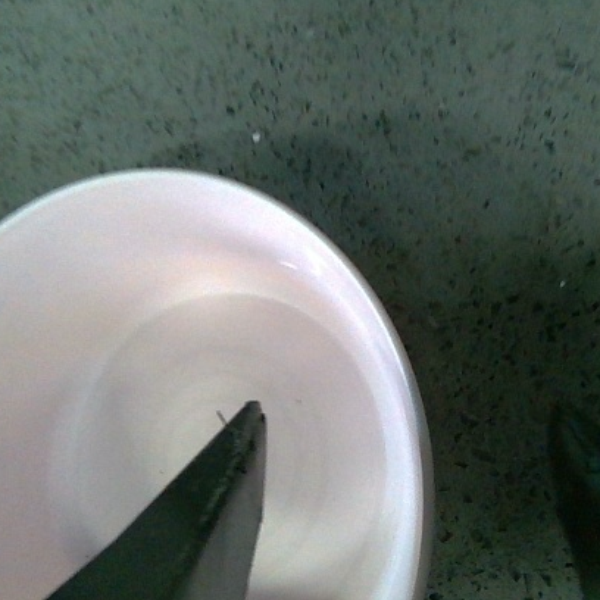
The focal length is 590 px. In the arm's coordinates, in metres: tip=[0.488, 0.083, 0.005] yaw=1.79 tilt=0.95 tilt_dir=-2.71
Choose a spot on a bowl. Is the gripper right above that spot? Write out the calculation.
Bowl: at (108, 413)
Spot straight below the gripper: (402, 417)
Offset right in the image ~ -0.083 m
Offset up in the image ~ 0.008 m
Image right, in the arm's axes = (cos(yaw), sin(yaw)) = (cos(1.79), sin(1.79)) = (-0.217, 0.976)
Image up, in the arm's axes = (-sin(yaw), cos(yaw)) = (-0.976, -0.217)
Move = offset right * image right + offset up * image up = -0.083 * (-0.217, 0.976) + 0.008 * (-0.976, -0.217) = (0.010, -0.083) m
New position = tip + move = (0.488, 0.083) + (0.010, -0.083) = (0.498, 0.000) m
Distance to move = sqrt(0.010**2 + (-0.083)**2) = 0.084 m
Lined up (within 0.02 m)? 0.084 >= 0.02, so no
